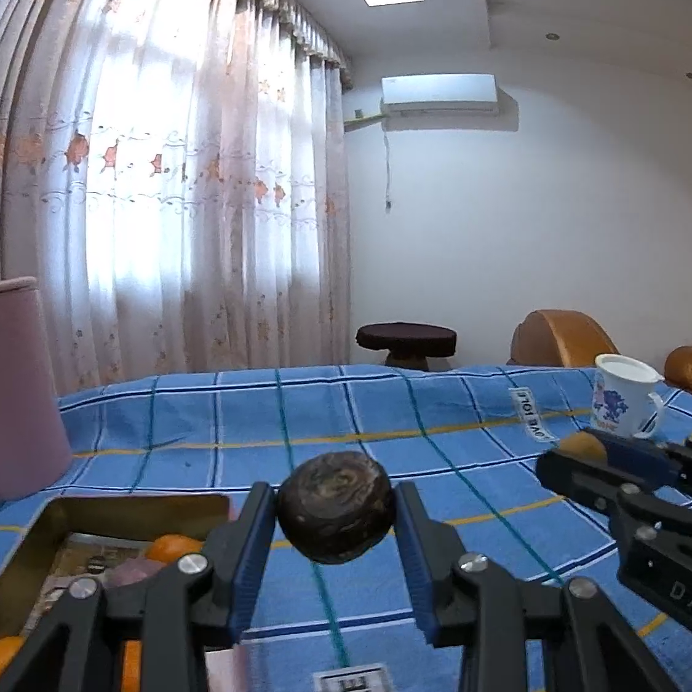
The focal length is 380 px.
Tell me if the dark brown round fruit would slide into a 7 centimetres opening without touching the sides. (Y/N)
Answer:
Y
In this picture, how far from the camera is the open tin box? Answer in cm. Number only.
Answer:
21.0
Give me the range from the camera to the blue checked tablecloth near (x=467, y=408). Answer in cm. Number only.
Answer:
44.1
